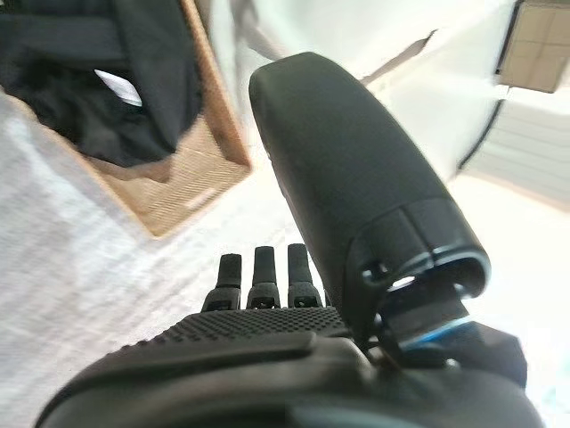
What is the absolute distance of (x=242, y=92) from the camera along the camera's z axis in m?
0.535

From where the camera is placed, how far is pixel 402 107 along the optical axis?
5.276 feet

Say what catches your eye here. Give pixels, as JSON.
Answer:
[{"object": "garment", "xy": [84, 80]}, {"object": "basket", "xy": [183, 192]}]

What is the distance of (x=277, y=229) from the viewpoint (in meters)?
1.418
